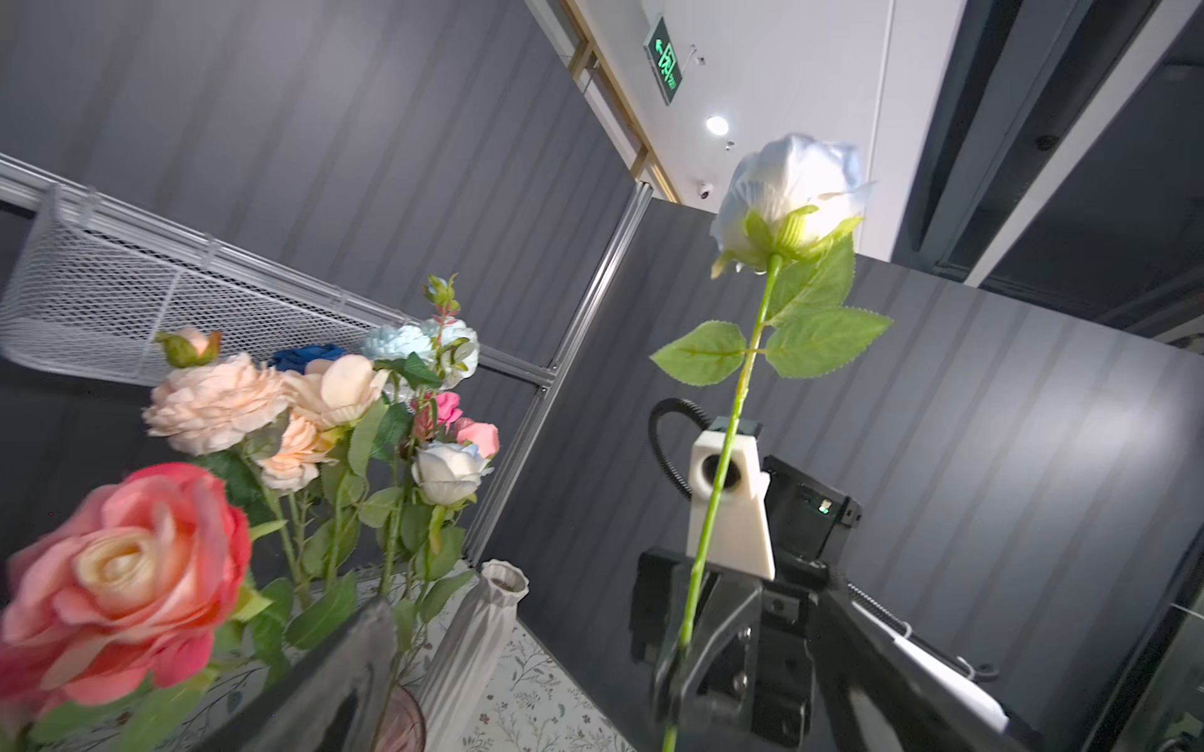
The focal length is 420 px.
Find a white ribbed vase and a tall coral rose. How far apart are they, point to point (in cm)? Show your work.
White ribbed vase: pixel (461, 669), depth ≈ 54.8 cm
Tall coral rose: pixel (219, 400), depth ≈ 26.1 cm
Gap across the image ≈ 34.6 cm
Depth gap = 54.8 − 26.1 = 28.7 cm
Distance = √(gap across the image² + depth gap²) = √(34.6² + 28.7²) = 45.0 cm
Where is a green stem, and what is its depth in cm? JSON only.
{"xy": [775, 259], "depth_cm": 22.9}
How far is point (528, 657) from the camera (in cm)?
82.0
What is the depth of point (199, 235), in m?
0.44
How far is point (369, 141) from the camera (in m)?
0.54
